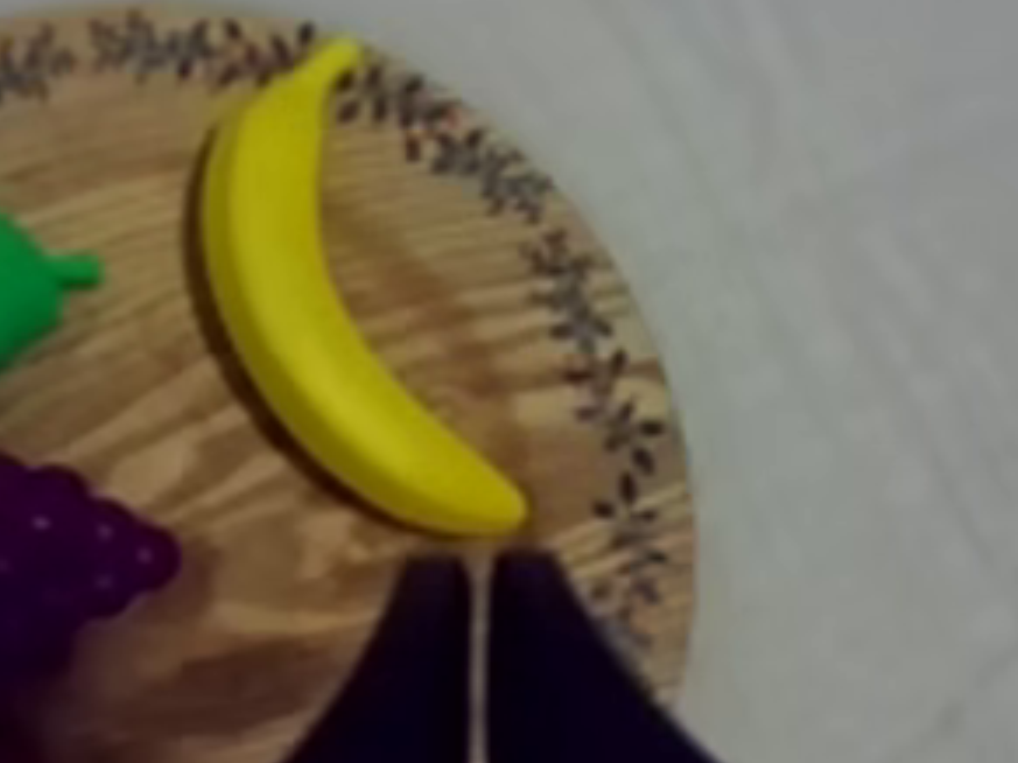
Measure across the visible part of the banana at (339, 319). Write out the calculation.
Real span ≈ 13.6 cm
Endpoints: (257, 94), (416, 528)
Span in pixels = √((416 - 257)² + (528 - 94)²) = 462 px
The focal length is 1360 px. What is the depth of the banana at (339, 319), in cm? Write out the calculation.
Depth = focal length · real span / span in pixels = 1360 · 13.6 / 462 = 40.0 cm
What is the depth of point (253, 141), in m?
0.389
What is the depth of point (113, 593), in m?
0.353
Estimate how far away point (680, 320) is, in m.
0.452
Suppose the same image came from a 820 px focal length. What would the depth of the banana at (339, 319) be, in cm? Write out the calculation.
Depth = focal length · real span / span in pixels = 820 · 13.6 / 462 = 24.1 cm
